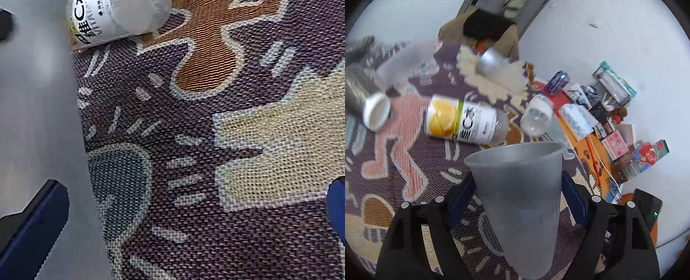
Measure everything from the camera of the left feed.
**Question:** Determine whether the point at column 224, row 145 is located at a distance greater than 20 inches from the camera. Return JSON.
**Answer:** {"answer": false}

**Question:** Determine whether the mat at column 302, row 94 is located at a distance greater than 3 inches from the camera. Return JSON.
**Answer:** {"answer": true}

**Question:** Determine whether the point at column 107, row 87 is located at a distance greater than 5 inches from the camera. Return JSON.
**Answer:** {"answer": true}

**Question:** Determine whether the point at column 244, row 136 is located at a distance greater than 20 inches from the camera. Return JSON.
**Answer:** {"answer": false}

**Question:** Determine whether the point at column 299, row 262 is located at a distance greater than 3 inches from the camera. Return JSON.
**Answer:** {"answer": true}

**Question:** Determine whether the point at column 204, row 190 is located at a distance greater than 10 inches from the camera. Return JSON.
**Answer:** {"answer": false}

